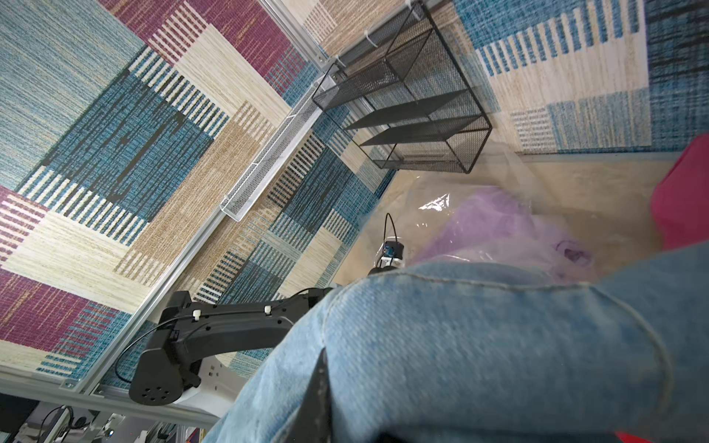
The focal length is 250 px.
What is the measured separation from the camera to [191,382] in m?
0.359

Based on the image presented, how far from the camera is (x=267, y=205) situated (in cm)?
77.1

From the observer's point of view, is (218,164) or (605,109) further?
(218,164)

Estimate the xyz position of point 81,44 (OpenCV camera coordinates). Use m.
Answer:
(-0.562, -0.342, 0.518)

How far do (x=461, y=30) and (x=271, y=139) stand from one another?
1.680 ft

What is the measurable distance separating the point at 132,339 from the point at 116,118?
1.690 feet

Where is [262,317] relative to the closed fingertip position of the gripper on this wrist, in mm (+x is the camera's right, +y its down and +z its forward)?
(-129, 82, 268)

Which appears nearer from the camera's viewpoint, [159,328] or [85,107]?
[159,328]

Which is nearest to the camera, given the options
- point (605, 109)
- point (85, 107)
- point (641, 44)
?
point (641, 44)

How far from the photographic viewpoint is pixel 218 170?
2.255 feet

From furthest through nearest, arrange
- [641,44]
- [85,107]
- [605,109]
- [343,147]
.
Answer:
1. [343,147]
2. [85,107]
3. [605,109]
4. [641,44]

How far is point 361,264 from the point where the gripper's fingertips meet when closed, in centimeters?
68.1

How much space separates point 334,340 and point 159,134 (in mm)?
744

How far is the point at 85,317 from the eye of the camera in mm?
601

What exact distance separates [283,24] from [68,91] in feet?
1.674

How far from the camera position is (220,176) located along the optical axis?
0.691m

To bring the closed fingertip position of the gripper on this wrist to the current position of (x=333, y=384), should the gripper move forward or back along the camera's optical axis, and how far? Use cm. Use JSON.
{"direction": "back", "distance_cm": 2.7}

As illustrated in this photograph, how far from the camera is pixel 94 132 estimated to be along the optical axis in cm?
55.1

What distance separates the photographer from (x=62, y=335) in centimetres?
58.6

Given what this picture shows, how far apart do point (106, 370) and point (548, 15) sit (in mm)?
1132

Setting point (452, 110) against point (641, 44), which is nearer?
point (641, 44)

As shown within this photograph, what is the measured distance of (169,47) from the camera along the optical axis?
589 millimetres

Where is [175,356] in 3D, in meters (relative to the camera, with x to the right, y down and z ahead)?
(-0.232, 0.169, 0.329)

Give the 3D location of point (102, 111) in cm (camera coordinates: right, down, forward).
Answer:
(-55.2, -22.5, 55.2)

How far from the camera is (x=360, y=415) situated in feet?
0.201

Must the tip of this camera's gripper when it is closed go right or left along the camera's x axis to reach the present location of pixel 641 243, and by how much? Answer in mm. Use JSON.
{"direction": "right", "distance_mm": 420}

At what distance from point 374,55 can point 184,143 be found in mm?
515
